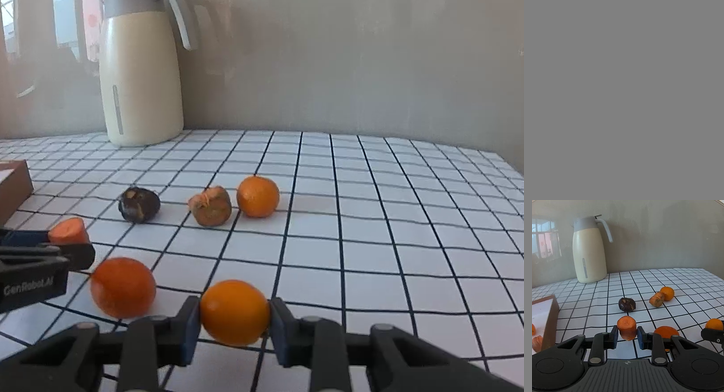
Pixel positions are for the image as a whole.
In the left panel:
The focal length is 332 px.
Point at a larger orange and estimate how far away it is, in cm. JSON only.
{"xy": [122, 287], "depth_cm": 18.6}
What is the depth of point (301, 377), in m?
0.162
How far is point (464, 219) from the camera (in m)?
0.285
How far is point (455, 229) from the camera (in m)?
0.271
